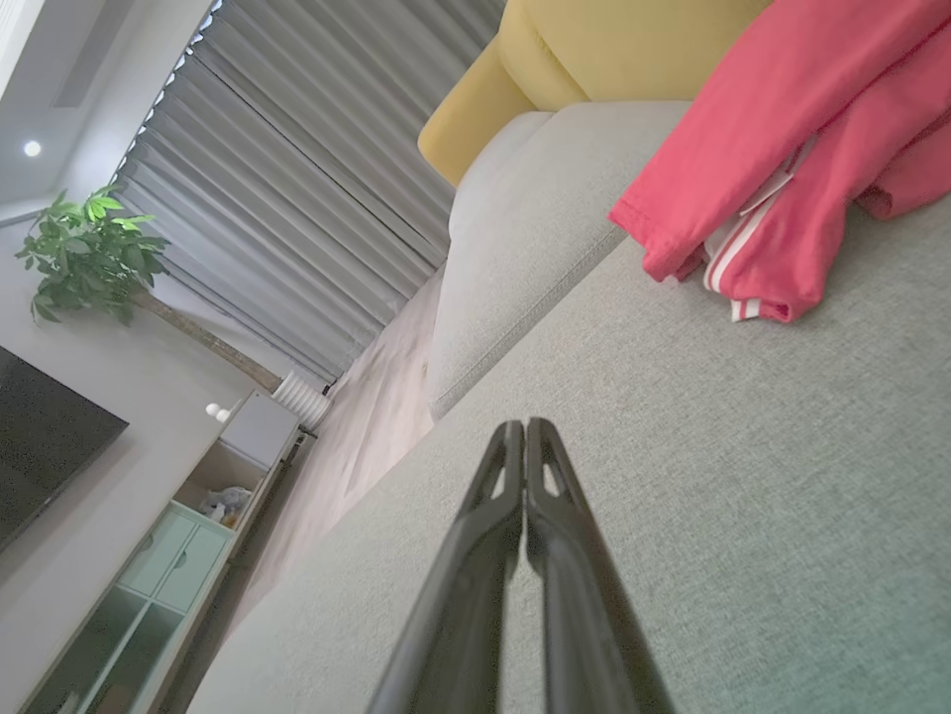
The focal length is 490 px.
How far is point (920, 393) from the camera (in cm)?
14.7
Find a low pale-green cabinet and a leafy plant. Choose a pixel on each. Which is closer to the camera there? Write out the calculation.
Low pale-green cabinet: pixel (183, 555), depth: about 203.1 cm
Leafy plant: pixel (88, 259), depth: about 261.8 cm
Depths: 203.1 < 261.8
Answer: low pale-green cabinet
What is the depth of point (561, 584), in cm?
6.6
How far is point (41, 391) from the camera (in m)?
2.239
